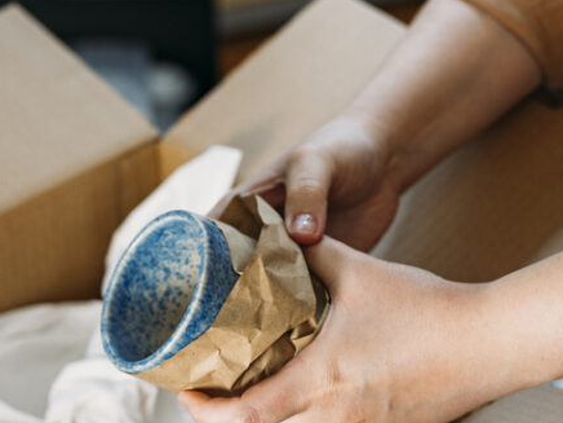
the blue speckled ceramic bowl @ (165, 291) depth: 1015mm
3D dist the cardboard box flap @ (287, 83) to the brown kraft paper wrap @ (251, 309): 370mm
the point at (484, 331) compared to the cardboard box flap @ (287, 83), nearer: the point at (484, 331)
